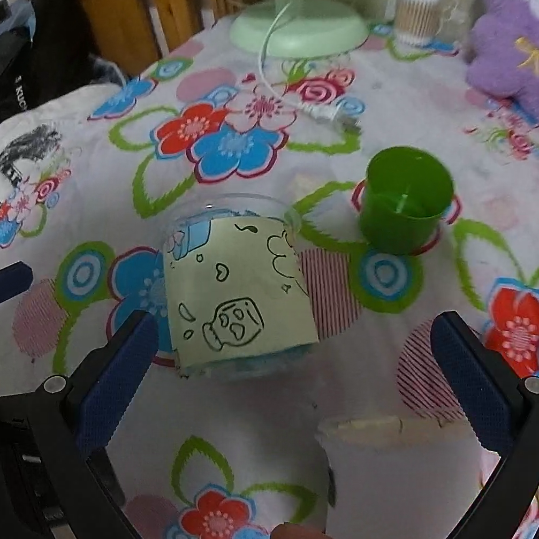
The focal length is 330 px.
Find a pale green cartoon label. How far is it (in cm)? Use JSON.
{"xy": [233, 284], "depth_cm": 12.4}
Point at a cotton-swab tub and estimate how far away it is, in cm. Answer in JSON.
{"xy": [417, 11], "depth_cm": 31.6}
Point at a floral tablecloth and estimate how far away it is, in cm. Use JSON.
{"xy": [243, 391], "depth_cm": 15.8}
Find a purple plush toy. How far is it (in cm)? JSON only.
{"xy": [532, 27], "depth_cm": 21.5}
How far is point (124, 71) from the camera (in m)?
0.75
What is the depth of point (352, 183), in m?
0.23
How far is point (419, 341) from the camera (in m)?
0.17
